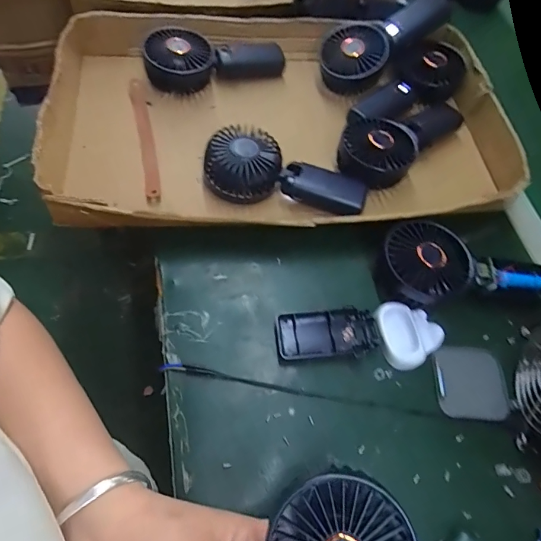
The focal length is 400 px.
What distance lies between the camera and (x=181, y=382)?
353mm

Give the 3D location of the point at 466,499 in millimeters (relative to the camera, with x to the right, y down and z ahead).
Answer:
(160, 187, 328)

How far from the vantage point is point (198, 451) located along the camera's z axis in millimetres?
330

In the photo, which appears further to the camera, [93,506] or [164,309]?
[164,309]

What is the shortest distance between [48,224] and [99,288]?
0.922 ft

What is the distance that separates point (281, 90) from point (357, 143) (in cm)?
16.6

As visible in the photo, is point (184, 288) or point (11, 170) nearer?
point (184, 288)

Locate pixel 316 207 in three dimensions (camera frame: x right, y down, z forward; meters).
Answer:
(0.052, -0.070, 0.449)

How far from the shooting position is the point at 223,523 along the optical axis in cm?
25.8

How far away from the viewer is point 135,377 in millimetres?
1164

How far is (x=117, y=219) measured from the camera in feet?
1.29

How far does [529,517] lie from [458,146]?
0.41 meters

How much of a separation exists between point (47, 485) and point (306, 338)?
0.752ft

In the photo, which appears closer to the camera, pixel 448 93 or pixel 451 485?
pixel 451 485

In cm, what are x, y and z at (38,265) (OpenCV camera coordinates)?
(-68.8, -1.4, 117.3)

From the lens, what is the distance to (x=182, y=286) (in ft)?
1.31

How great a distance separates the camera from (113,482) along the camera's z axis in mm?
259

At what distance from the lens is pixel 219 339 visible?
377 millimetres

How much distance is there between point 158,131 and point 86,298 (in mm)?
772

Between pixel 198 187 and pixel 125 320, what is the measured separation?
0.81m

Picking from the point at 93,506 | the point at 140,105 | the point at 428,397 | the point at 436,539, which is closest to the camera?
the point at 93,506

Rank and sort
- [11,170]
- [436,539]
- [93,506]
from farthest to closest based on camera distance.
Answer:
1. [11,170]
2. [436,539]
3. [93,506]

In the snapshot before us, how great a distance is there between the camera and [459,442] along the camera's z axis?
1.151 feet
